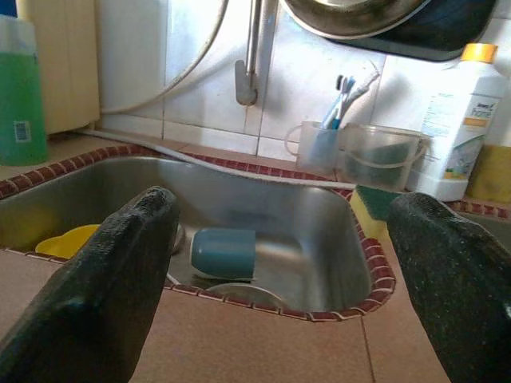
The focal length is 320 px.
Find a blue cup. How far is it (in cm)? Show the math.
Location: (223, 251)
Opposite edges: (191, 252), (254, 255)
Size in the image = √((254 - 191)² + (255 - 252)²) = 63 px
Physical size ≈ 9.2 cm
Distance = focal length × physical size / size in the image = 320 × 9.2 / 63 = 46.7 cm
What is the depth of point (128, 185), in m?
0.54
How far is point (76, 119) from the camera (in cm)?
52.8
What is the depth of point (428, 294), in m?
0.08
